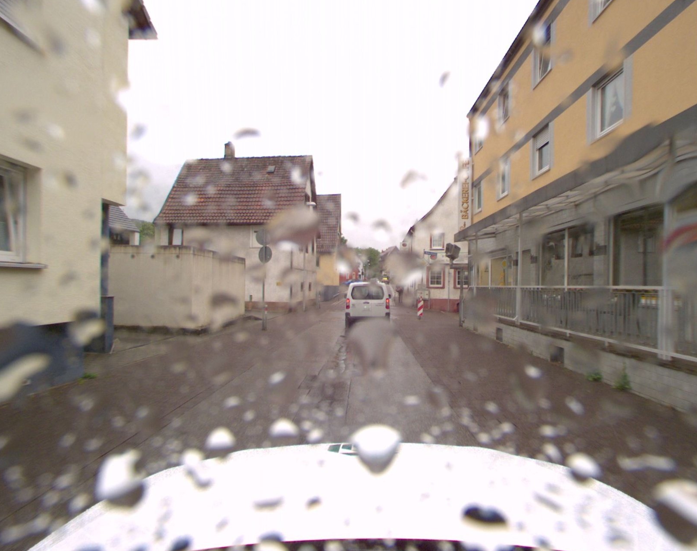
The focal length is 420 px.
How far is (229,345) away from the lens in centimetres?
1064

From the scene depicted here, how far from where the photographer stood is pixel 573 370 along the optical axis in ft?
23.3

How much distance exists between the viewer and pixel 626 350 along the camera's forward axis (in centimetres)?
594

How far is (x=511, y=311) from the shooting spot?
10.5m

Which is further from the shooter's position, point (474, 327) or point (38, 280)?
point (474, 327)

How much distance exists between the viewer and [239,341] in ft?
37.7

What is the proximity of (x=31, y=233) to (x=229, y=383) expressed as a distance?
339cm

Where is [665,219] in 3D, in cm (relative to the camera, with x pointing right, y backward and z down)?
(399, -521, -69)

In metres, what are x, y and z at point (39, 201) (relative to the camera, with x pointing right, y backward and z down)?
(-4.06, -5.59, -0.96)

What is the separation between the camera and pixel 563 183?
24.5 ft

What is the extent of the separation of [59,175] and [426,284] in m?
27.1

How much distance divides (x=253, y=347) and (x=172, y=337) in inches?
115

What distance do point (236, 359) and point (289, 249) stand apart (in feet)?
52.0

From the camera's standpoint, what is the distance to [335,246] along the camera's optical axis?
40279mm

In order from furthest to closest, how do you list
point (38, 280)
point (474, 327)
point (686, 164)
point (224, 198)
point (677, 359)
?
point (224, 198) → point (474, 327) → point (686, 164) → point (38, 280) → point (677, 359)

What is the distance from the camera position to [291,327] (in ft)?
51.7

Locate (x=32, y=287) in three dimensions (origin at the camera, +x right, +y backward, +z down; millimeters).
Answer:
(-4017, -5390, 159)

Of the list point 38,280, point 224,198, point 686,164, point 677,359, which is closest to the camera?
point 677,359

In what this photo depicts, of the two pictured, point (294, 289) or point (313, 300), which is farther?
point (313, 300)

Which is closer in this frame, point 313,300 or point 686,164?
point 686,164

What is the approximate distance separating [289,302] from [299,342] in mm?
12703

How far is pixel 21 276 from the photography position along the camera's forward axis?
525 centimetres

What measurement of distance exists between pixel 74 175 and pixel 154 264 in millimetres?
6725
